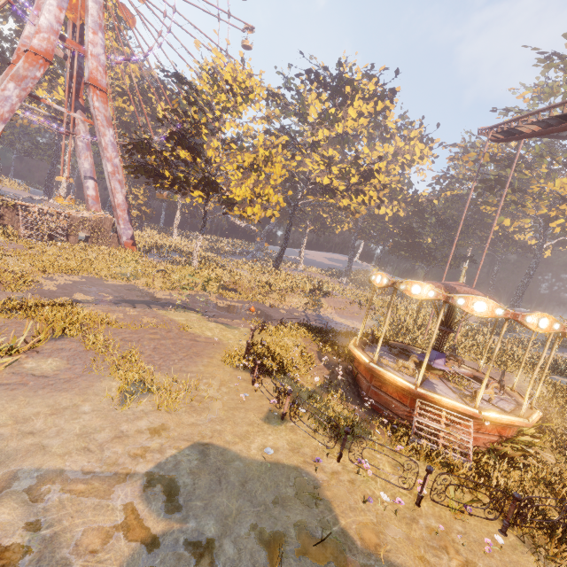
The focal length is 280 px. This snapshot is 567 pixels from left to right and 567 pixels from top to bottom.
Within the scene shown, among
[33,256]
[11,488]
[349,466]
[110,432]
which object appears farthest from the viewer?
[33,256]

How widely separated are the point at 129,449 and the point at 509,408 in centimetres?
1317

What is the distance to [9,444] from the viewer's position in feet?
18.5

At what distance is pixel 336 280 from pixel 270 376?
5534cm

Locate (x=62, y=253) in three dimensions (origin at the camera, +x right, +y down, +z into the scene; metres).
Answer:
(-19.63, -2.64, 25.17)

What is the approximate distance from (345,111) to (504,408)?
130ft

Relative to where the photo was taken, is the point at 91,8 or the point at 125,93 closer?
the point at 91,8

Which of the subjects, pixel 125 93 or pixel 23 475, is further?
pixel 125 93

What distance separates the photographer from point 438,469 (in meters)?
8.38

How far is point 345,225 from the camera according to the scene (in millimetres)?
63125

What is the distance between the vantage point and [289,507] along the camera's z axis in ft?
19.3

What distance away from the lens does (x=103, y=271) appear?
22.9 m

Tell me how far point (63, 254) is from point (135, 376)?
2243cm

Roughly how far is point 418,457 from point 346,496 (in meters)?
3.60

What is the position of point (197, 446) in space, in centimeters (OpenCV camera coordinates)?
(-209, 394, 687)

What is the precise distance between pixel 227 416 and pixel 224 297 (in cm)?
1805

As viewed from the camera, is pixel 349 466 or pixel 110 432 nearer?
pixel 110 432

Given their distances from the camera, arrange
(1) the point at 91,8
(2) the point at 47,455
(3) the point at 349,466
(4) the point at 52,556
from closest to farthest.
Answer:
(4) the point at 52,556
(2) the point at 47,455
(3) the point at 349,466
(1) the point at 91,8

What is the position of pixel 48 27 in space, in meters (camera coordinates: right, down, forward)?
(-19.28, -21.02, 23.23)

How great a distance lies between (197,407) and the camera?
27.1ft

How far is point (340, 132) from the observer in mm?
40344

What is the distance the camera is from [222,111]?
2430 centimetres

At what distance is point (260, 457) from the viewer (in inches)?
276
